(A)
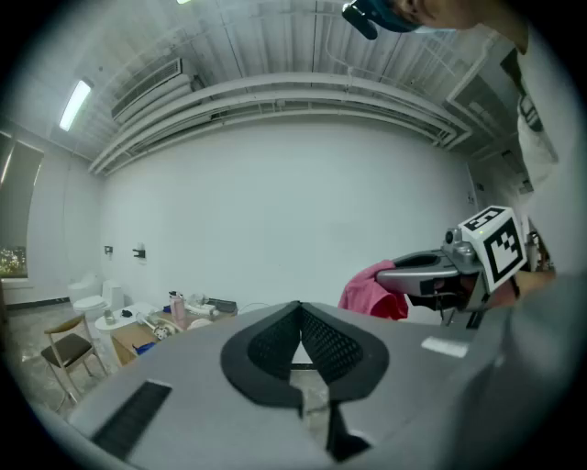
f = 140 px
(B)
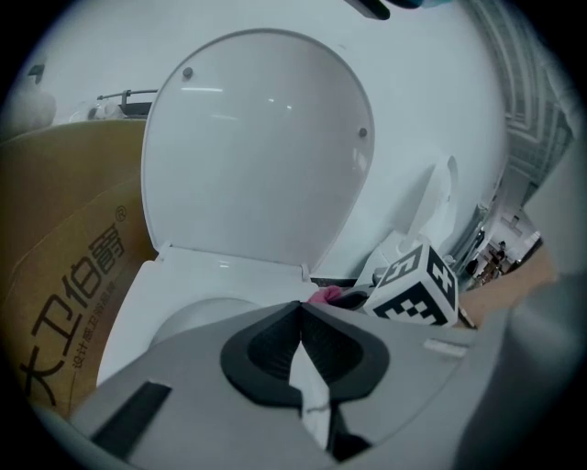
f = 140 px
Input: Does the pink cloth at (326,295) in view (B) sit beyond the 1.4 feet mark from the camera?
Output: nope
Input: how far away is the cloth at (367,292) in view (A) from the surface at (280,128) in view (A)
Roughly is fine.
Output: Around 6 feet.
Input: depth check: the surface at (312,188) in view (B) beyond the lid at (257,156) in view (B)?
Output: yep
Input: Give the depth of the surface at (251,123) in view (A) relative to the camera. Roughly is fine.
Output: About 4 feet from the camera.
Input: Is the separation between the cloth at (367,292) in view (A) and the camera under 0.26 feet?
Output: nope
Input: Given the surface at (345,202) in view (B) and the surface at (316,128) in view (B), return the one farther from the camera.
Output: It would be the surface at (345,202) in view (B).
